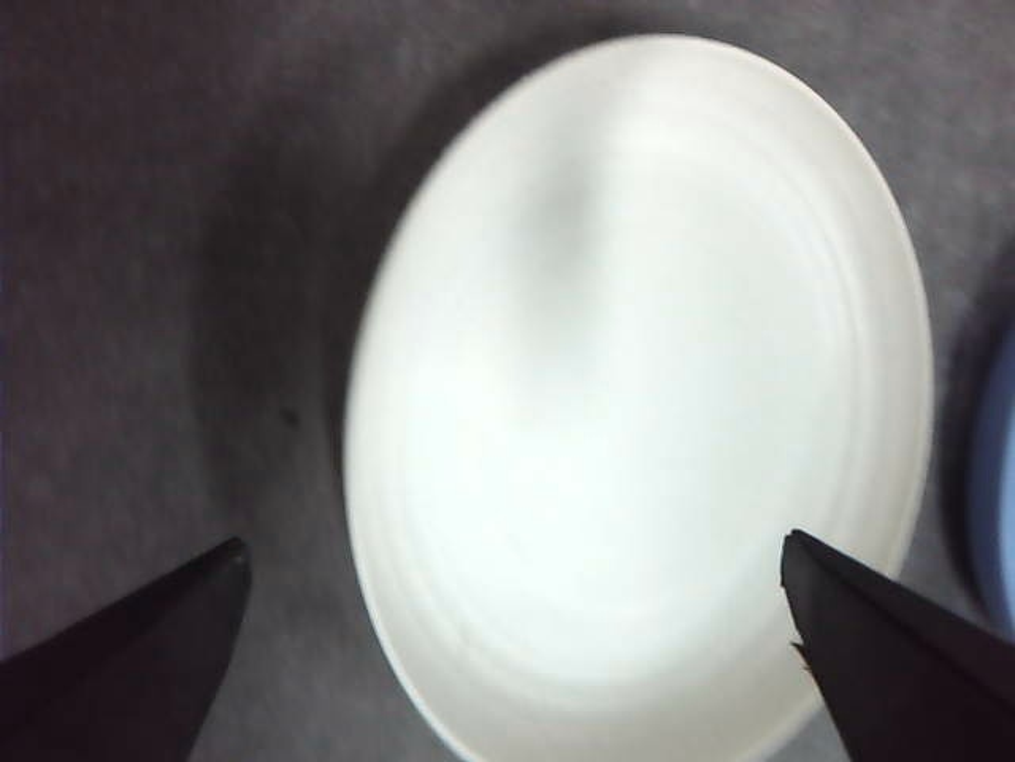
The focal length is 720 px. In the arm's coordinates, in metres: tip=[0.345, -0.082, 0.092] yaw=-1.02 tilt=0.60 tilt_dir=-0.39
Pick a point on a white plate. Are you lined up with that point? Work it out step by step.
White plate: pixel (633, 397)
Going straight down, the gripper lands at: (406, 500)
Offset right in the picture ≈ 0.074 m
Offset up in the picture ≈ 0.024 m
Picture right, in the arm's axes = (cos(yaw), sin(yaw)) = (cos(-1.02), sin(-1.02)) = (0.523, -0.852)
Picture up, in the arm's axes = (-sin(yaw), cos(yaw)) = (0.852, 0.523)
Move = offset right * picture right + offset up * picture up = 0.074 * (0.523, -0.852) + 0.024 * (0.852, 0.523) = (0.059, -0.050) m
Goal = tip + move = (0.345, -0.082) + (0.059, -0.050) = (0.404, -0.132) m
Distance to move = sqrt(0.059^2 + (-0.050)^2) = 0.077 m
Lined up (within 0.02 m)? 0.077 >= 0.02, so no
